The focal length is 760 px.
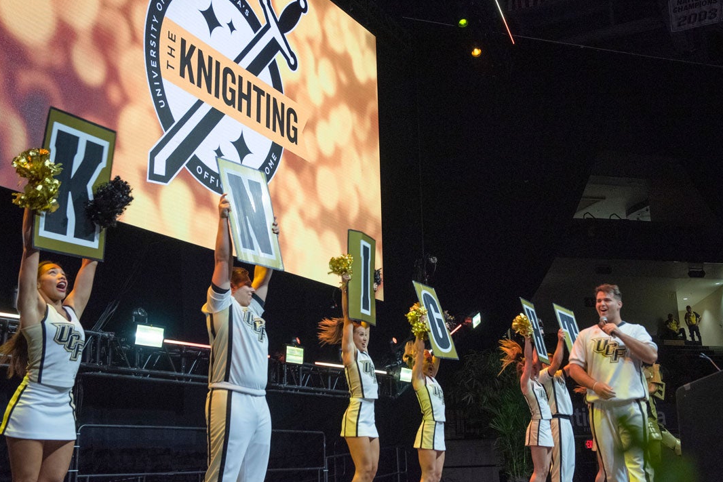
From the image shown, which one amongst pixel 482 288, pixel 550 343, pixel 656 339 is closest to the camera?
pixel 482 288

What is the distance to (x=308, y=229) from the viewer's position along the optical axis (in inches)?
271

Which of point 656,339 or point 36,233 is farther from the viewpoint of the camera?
point 656,339

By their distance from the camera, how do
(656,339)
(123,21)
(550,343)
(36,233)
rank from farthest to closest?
(656,339), (550,343), (123,21), (36,233)

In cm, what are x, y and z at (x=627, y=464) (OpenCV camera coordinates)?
(136, 114, 385)

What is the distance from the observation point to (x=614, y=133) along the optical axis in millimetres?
11720

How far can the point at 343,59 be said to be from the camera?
8.06 meters

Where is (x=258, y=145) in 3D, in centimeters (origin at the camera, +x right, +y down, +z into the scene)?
(-87, -81, 644)

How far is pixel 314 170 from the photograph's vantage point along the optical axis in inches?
282

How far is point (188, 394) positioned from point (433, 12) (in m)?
6.71

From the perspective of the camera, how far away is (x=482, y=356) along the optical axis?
34.5 feet

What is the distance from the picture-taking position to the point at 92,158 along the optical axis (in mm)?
3628

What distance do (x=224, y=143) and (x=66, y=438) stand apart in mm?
3137

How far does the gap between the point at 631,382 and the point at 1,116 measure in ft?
13.2

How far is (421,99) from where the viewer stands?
1063cm

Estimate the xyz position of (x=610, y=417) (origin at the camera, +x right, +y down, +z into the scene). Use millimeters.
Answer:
(1413, 1006, 4286)

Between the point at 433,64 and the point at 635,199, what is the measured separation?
433 inches

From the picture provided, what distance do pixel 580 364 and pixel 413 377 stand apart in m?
2.00

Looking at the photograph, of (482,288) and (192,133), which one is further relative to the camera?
(482,288)

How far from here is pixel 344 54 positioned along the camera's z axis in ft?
26.6

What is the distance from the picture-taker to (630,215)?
20.4 meters

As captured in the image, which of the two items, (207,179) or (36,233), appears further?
(207,179)

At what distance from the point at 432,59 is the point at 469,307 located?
351cm
